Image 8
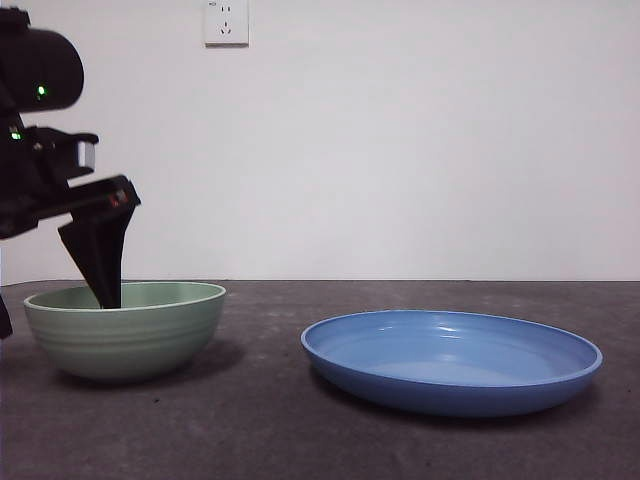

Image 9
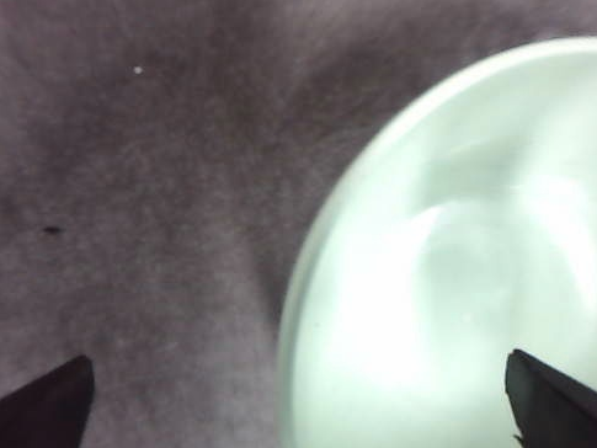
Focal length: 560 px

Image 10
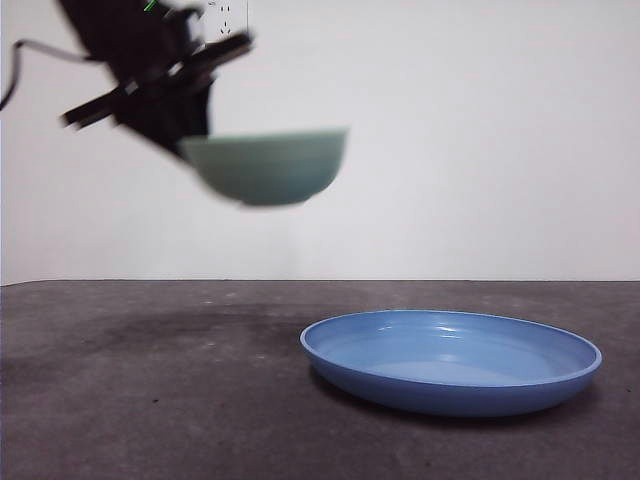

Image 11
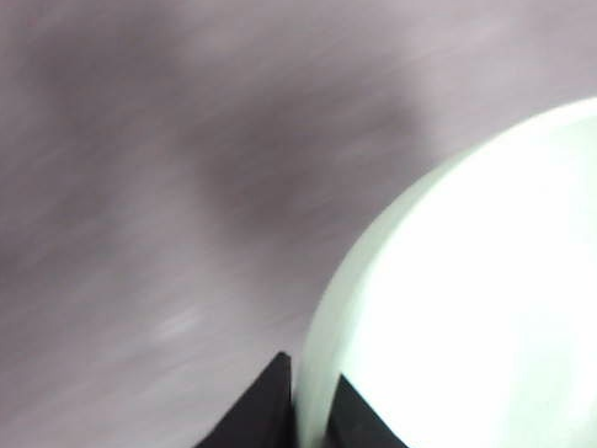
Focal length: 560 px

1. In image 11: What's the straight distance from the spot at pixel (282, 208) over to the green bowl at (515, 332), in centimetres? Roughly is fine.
15
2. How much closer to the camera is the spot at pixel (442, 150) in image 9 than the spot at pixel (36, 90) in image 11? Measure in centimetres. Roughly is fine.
12
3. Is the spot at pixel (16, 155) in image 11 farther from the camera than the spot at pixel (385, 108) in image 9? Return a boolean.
True
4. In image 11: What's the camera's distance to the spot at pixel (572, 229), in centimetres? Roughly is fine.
15
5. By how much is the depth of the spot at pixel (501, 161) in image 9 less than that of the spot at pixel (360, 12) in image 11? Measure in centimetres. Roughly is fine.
17
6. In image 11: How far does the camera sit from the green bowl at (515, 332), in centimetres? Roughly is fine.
17
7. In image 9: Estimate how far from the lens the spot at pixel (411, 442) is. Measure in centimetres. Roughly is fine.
16
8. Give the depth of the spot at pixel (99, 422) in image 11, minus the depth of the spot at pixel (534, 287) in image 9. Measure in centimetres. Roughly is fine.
8
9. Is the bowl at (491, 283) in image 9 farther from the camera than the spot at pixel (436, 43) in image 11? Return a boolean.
False
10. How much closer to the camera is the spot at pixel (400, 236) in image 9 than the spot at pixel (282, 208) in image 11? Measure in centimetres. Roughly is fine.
13
